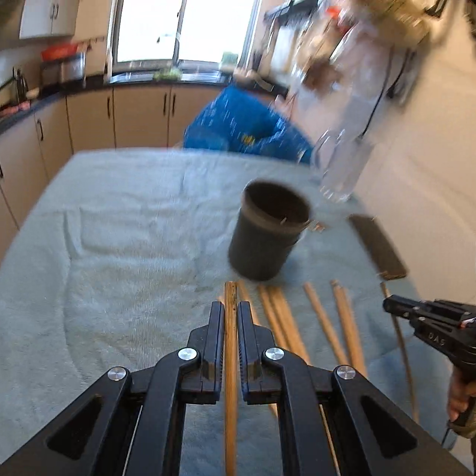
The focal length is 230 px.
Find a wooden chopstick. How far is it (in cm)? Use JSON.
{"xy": [382, 286], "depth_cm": 32.4}
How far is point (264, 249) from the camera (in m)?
0.251
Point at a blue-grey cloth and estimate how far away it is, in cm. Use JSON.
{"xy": [117, 263], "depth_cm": 26.4}
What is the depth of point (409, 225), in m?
0.453
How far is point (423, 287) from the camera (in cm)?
40.4
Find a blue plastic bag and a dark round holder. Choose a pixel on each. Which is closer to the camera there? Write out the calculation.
Blue plastic bag: pixel (235, 122), depth ≈ 70.8 cm
Dark round holder: pixel (262, 226), depth ≈ 22.8 cm
Depths: 22.8 < 70.8
Answer: dark round holder
